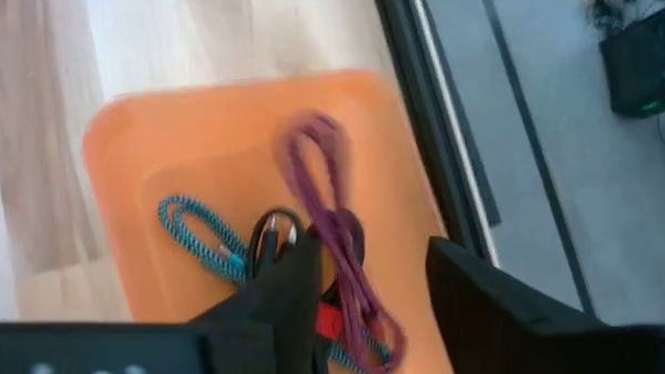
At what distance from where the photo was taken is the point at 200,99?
0.612 feet

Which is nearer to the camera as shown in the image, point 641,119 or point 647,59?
point 647,59

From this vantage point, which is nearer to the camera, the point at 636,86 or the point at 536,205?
the point at 536,205

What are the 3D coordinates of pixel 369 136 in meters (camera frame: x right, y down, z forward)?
(0.020, -0.027, 0.194)

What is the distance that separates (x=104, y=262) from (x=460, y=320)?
0.486ft

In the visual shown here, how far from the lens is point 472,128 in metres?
1.51

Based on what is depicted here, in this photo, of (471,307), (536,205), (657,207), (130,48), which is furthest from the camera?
(657,207)

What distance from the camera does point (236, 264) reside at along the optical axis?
169 millimetres

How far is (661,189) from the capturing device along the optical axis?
207.9 cm

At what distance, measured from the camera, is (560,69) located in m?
1.86

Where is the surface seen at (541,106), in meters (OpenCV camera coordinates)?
(1.032, -0.400, 1.733)

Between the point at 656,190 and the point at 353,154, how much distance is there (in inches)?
105.26

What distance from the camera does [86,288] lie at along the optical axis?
15.1cm

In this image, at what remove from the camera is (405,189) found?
183 millimetres

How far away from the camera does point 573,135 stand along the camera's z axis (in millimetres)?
1806

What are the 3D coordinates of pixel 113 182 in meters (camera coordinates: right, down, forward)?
(-0.099, -0.002, 0.163)

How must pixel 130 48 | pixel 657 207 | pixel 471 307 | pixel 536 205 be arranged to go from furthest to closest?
pixel 657 207 → pixel 536 205 → pixel 130 48 → pixel 471 307

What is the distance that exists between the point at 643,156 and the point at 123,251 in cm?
272.9

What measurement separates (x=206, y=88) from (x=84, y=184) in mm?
73

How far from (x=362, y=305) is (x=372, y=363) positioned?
35 millimetres

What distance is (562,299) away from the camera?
1547 mm

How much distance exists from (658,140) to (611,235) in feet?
2.96
